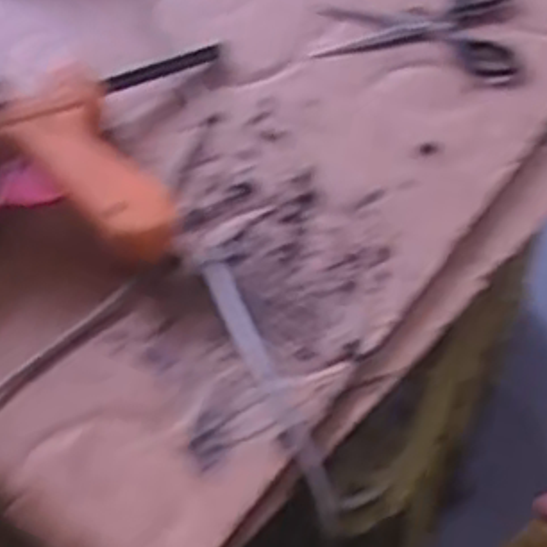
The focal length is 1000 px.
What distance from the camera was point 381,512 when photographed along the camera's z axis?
21.54 inches

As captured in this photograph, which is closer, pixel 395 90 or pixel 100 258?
pixel 100 258

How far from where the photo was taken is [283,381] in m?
0.55

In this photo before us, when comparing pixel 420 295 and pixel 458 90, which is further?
pixel 458 90

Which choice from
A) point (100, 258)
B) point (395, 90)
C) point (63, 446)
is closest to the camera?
point (63, 446)

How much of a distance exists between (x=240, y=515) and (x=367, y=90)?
296 mm

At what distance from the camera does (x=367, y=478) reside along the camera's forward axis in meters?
0.55

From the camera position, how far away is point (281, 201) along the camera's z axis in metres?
0.62

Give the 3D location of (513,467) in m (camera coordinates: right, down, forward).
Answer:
(0.201, 0.162, 0.849)

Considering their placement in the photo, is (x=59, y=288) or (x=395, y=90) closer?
(x=59, y=288)

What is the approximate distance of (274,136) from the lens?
646mm

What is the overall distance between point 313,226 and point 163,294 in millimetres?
100

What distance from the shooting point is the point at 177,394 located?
1.801 feet

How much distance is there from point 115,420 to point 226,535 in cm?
8.8

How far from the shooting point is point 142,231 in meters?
0.57

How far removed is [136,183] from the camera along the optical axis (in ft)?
1.92

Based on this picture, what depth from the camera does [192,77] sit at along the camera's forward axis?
674 mm

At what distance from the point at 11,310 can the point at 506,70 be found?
1.165 ft

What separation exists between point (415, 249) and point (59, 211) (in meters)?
0.21

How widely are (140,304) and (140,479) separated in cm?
10.9

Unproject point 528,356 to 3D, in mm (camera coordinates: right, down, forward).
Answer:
(228, 74, 904)

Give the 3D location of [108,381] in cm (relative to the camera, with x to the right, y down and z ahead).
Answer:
(-9.1, 6.0, 55.7)

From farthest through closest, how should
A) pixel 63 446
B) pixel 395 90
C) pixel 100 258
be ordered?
pixel 395 90
pixel 100 258
pixel 63 446
